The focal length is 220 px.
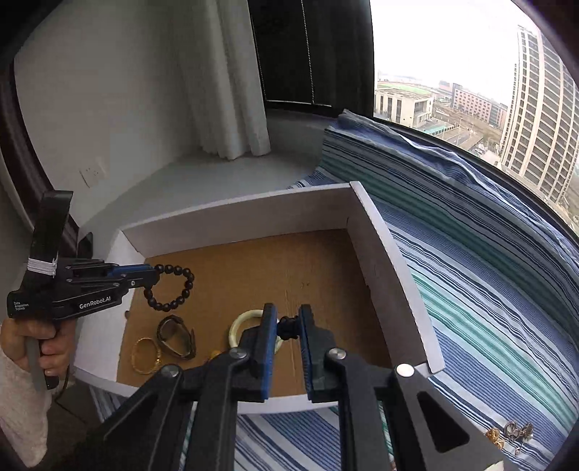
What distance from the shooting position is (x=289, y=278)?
35.4 cm

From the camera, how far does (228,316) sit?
0.319 m

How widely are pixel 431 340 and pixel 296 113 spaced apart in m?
0.726

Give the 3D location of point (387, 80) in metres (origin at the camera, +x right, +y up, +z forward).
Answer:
(0.264, 0.444, 0.413)

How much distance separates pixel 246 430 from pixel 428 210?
0.496 m

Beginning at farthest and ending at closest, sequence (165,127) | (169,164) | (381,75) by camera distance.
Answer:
(169,164) → (165,127) → (381,75)

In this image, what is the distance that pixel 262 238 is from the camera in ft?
1.378

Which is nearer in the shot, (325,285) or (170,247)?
(325,285)

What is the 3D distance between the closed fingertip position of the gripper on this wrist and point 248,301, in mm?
218

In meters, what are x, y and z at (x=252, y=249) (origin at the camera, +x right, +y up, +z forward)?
(-0.063, 0.000, 0.405)

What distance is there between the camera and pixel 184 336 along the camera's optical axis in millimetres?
298

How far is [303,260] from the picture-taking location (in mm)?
375

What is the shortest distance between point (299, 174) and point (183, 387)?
576mm

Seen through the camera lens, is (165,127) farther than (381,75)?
Yes

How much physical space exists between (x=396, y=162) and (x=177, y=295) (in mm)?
500

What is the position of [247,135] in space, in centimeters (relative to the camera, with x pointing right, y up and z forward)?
(-13.0, 36.9, 64.9)

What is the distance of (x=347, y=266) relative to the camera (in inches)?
14.08

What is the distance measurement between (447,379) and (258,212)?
15.91 inches

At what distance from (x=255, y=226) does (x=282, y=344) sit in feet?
0.695

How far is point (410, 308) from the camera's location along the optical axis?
0.653ft

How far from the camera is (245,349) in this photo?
0.082 meters

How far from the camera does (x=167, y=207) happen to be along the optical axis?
560 millimetres

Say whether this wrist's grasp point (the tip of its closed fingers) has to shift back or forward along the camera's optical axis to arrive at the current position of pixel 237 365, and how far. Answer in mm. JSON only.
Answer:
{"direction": "back", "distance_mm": 58}

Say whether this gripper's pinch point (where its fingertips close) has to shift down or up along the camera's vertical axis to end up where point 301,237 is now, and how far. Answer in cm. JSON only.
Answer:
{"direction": "up", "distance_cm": 5.9}

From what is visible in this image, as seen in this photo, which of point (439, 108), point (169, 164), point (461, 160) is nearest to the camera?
point (461, 160)

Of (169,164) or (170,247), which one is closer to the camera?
(170,247)

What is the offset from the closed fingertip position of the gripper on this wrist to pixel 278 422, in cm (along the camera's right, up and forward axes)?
(-1.2, -17.8, 8.5)
